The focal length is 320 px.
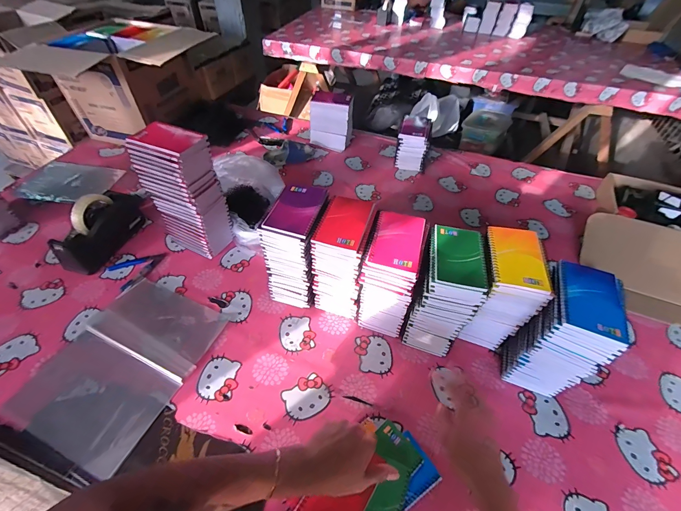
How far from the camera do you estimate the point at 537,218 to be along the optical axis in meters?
0.95

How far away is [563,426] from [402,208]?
2.076 ft

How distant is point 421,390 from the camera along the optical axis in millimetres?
606

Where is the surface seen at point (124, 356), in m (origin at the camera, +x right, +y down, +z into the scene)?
(-0.422, 0.197, 0.626)

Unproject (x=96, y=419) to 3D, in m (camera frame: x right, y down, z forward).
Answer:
(-0.426, 0.286, 0.559)

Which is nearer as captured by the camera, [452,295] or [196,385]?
[452,295]

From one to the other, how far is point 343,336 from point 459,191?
643mm

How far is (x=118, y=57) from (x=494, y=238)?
45.65 inches

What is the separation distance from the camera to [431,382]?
61.6 cm

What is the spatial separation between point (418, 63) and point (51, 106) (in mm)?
2265

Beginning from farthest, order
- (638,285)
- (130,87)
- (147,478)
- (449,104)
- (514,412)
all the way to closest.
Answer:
(449,104) > (130,87) > (638,285) > (514,412) > (147,478)

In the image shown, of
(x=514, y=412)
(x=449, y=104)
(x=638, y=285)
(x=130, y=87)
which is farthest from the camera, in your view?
(x=449, y=104)

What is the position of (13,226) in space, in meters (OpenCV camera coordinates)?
(-0.893, -0.079, 0.874)

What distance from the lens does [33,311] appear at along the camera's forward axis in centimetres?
70.1

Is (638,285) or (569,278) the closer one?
(569,278)

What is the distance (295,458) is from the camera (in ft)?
1.31

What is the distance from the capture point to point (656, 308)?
2.483ft

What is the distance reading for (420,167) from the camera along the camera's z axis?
3.548 feet

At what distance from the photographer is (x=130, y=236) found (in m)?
0.84

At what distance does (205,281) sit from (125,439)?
335mm

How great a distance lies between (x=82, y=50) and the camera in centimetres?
116.3

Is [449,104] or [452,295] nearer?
[452,295]

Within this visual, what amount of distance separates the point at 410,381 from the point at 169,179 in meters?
0.62
